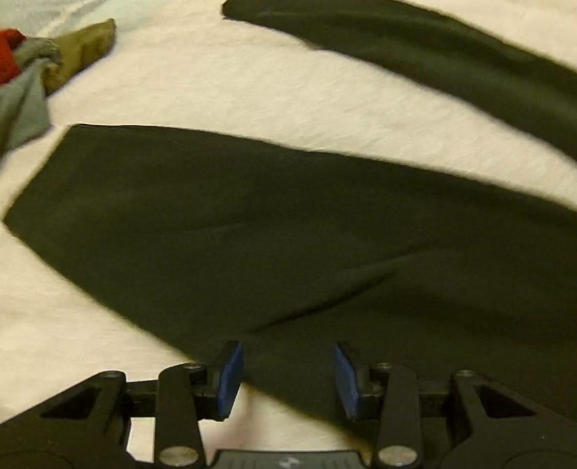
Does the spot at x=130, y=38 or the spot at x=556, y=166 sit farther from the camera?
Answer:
It would be the spot at x=130, y=38.
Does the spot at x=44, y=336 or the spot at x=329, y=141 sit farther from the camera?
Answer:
It would be the spot at x=329, y=141.
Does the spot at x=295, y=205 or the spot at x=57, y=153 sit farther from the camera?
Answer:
It would be the spot at x=57, y=153.
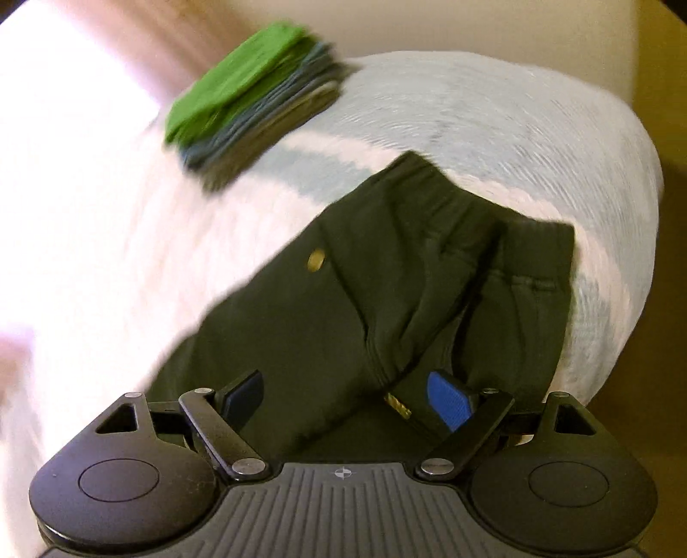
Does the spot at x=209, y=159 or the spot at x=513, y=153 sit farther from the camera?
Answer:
It would be the spot at x=209, y=159.
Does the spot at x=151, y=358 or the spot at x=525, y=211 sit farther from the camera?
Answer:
It would be the spot at x=151, y=358.
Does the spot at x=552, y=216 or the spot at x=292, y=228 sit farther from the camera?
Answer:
It would be the spot at x=292, y=228.
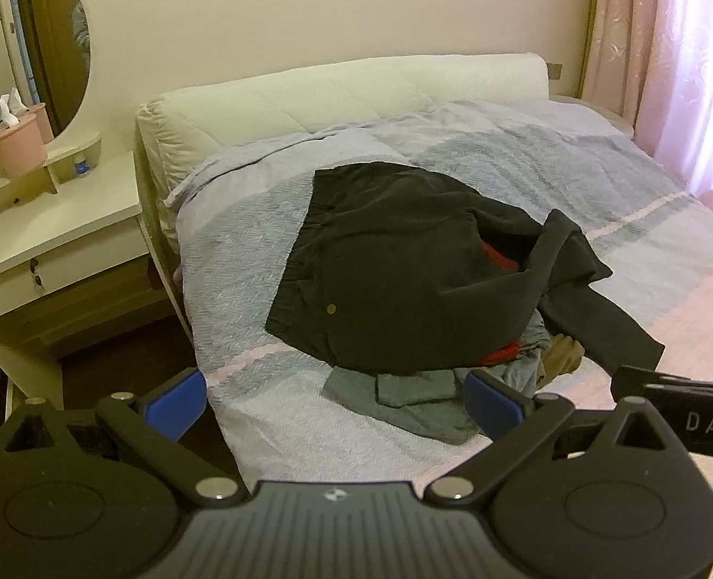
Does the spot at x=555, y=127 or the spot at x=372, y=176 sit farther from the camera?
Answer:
It would be the spot at x=555, y=127.
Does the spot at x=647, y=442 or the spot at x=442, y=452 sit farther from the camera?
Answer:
It would be the spot at x=442, y=452.
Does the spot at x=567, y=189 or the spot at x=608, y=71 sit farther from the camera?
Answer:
It would be the spot at x=608, y=71.
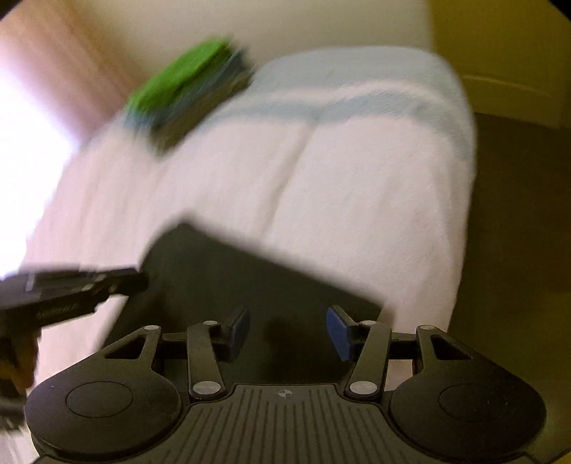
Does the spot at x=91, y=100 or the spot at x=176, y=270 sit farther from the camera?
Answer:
It would be the spot at x=91, y=100.
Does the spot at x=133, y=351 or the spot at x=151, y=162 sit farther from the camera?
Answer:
It would be the spot at x=151, y=162.
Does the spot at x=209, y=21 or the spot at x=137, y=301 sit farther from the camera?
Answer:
It would be the spot at x=209, y=21.
